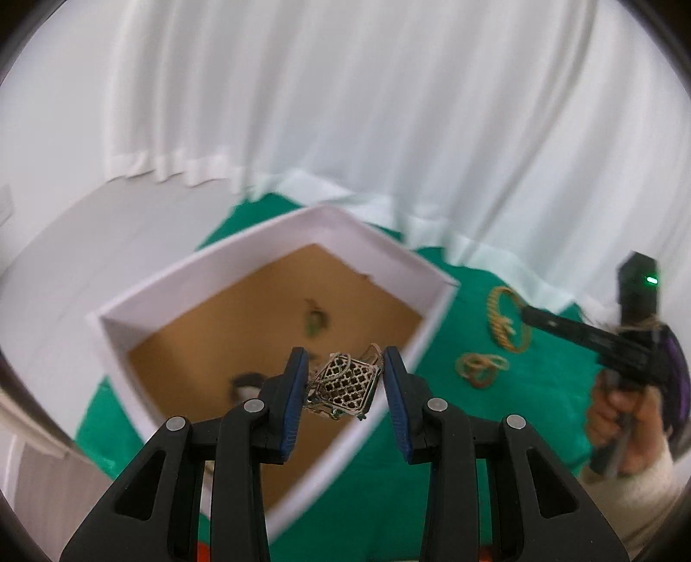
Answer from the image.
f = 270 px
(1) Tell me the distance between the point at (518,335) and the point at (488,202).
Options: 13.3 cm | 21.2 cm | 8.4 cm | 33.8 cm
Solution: 33.8 cm
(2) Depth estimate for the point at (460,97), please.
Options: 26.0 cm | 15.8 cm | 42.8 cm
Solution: 42.8 cm
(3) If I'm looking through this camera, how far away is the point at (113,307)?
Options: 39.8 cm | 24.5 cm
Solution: 24.5 cm
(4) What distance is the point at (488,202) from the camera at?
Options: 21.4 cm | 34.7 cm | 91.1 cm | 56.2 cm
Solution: 56.2 cm
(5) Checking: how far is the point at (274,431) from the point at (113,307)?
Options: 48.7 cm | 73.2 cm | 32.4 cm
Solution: 32.4 cm
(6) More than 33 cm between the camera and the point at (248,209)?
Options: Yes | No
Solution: Yes
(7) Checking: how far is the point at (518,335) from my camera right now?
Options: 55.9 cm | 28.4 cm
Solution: 55.9 cm
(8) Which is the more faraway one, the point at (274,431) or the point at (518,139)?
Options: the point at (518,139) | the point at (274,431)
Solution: the point at (518,139)
